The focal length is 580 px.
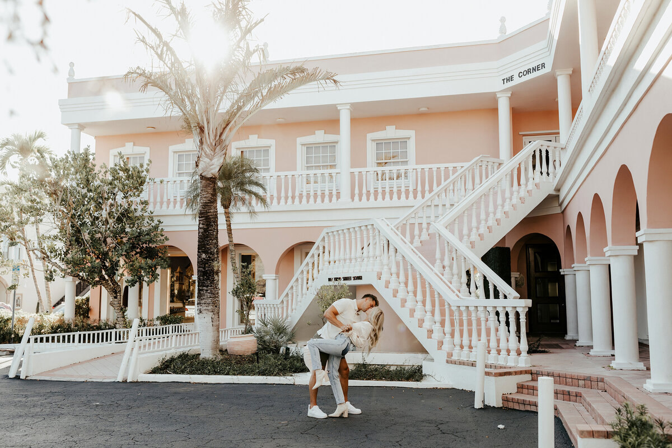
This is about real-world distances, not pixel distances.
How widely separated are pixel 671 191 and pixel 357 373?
5.43 m

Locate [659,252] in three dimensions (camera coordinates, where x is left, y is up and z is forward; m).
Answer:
(-3.55, -0.32, 6.31)

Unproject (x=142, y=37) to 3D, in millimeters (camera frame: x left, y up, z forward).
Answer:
(3679, 3540, 10945)

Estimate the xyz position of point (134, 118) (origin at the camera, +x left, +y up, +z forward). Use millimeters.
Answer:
(6065, 3180, 17344)

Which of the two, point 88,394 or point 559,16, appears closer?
point 88,394

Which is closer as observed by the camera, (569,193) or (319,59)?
(569,193)

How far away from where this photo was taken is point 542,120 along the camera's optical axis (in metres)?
16.8

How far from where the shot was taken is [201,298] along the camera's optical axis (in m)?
11.1

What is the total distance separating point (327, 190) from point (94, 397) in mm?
8668

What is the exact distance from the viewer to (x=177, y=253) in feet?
62.3

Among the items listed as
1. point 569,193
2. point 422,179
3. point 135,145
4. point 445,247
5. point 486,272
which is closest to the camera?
point 486,272

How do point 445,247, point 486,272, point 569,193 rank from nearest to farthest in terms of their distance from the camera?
point 486,272 < point 445,247 < point 569,193

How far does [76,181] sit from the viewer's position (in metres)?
14.9

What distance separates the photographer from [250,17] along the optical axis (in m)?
11.1

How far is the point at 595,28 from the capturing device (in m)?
9.66

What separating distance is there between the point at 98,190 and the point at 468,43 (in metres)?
10.5

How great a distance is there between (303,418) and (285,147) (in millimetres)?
12351

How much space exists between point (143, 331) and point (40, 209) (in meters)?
5.67

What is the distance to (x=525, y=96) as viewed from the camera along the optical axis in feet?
51.2

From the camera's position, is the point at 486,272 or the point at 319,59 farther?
the point at 319,59

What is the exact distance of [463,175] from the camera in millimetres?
13266

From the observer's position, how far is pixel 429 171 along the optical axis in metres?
16.0

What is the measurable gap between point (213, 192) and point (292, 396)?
4856mm
